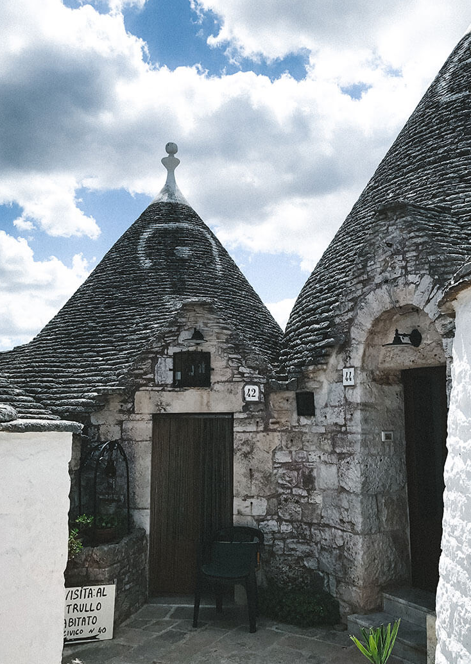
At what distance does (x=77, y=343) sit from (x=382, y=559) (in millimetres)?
5092

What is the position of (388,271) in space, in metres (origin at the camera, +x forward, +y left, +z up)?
(5.75, -1.63, 0.64)

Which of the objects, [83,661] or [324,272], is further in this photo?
[324,272]

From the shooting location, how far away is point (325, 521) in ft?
20.4

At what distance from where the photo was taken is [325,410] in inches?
250

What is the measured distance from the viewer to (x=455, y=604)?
298cm

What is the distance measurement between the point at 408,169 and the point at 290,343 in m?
2.90

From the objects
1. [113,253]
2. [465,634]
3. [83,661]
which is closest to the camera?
[465,634]

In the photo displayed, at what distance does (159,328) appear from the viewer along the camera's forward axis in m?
7.08

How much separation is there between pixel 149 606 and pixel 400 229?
514cm

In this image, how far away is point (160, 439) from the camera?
6901mm

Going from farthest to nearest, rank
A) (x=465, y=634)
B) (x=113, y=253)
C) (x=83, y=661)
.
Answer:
(x=113, y=253)
(x=83, y=661)
(x=465, y=634)

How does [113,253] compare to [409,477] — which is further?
[113,253]

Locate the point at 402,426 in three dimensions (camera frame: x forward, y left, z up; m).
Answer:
(6.32, -1.95, -1.10)

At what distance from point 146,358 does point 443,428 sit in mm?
3637

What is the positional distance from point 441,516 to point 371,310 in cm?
229

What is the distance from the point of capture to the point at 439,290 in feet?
16.8

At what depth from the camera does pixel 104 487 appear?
6778 millimetres

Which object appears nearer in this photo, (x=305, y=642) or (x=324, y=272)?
(x=305, y=642)

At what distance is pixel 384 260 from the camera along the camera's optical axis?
19.1 feet

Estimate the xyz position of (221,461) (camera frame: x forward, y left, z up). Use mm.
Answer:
(6844, 183, -1638)

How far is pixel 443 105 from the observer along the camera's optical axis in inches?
312

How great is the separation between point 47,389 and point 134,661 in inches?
140
